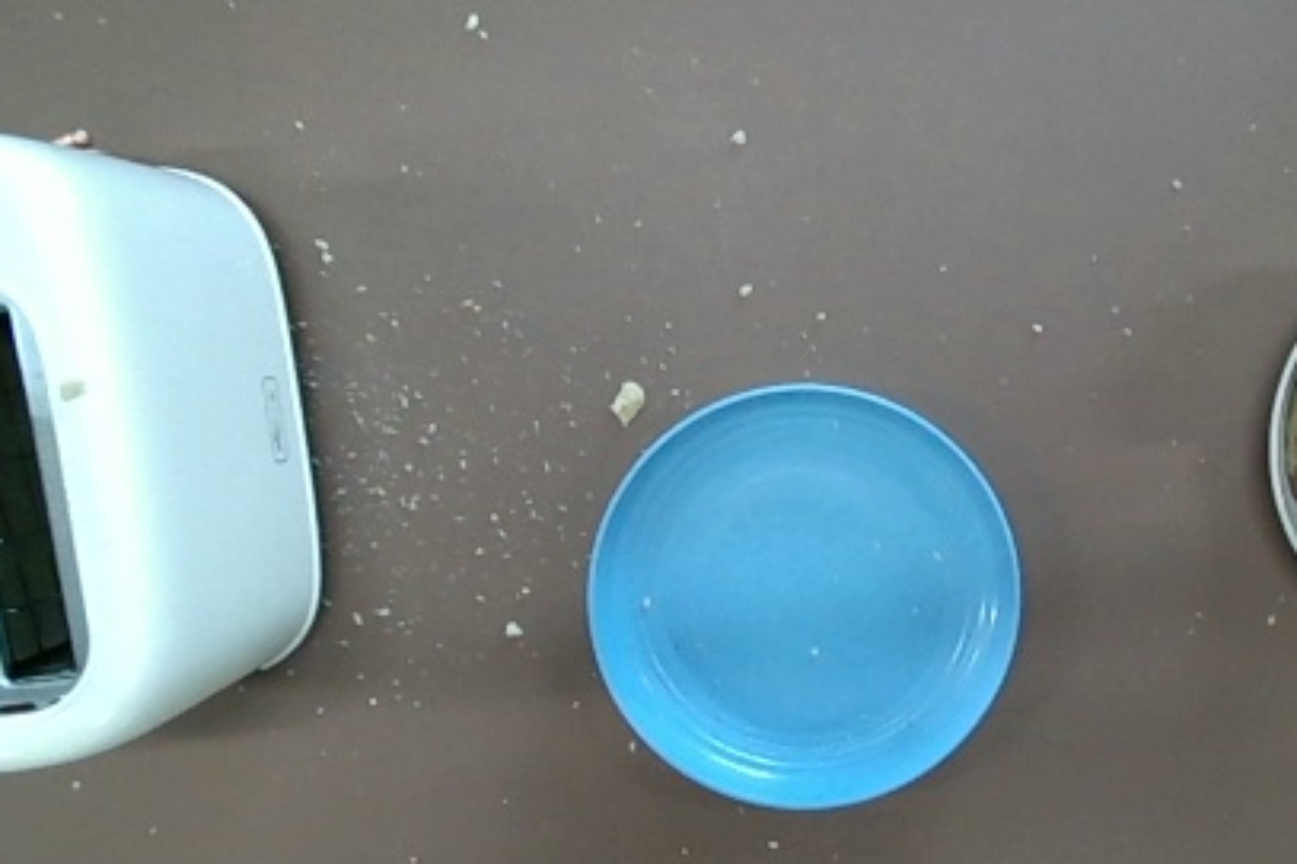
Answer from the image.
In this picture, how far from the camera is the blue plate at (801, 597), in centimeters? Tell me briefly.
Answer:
From where the picture was taken, the blue plate at (801, 597) is about 58.5cm away.
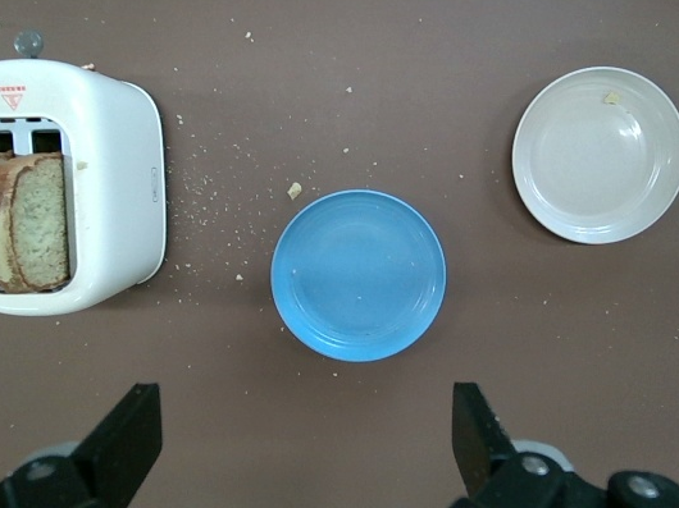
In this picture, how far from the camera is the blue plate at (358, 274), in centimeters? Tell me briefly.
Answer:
From where the picture was taken, the blue plate at (358, 274) is about 58.2cm away.
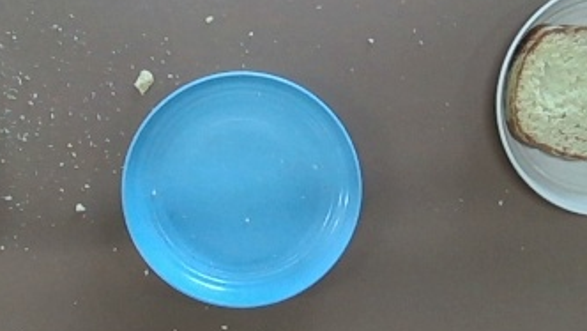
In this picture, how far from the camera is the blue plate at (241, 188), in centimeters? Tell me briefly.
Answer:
From where the picture was taken, the blue plate at (241, 188) is about 58.5cm away.
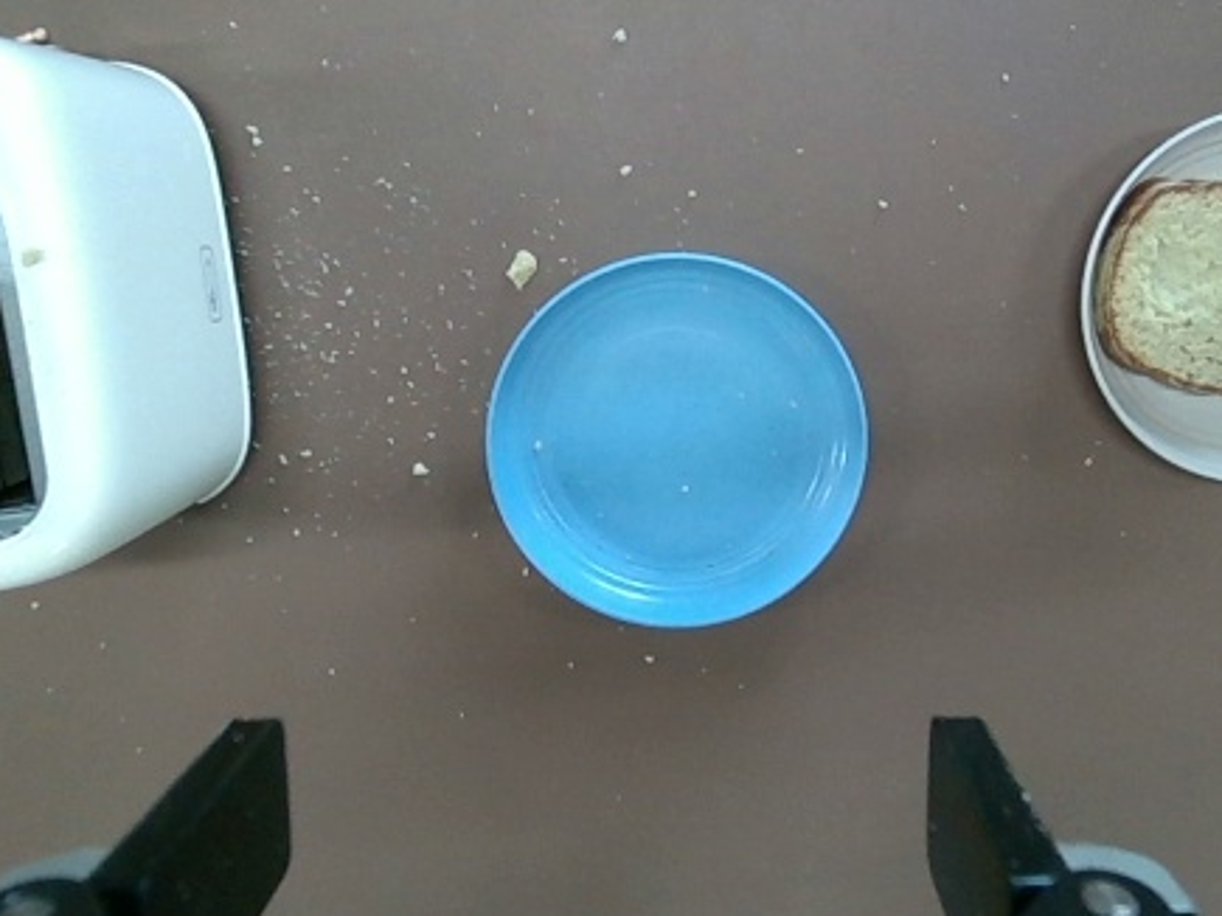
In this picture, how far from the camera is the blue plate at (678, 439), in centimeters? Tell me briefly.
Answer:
From where the picture was taken, the blue plate at (678, 439) is about 58.5cm away.
